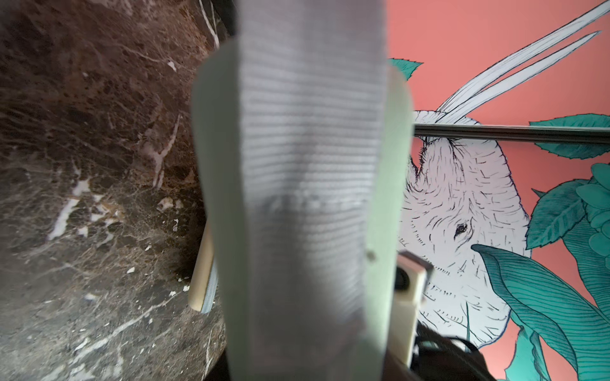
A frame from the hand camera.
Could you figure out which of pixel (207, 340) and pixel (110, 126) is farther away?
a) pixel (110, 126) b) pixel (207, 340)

b) pixel (207, 340)

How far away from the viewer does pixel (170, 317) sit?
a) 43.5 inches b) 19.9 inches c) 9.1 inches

c) 9.1 inches

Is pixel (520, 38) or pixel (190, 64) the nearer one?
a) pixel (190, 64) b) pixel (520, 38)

a) pixel (190, 64)

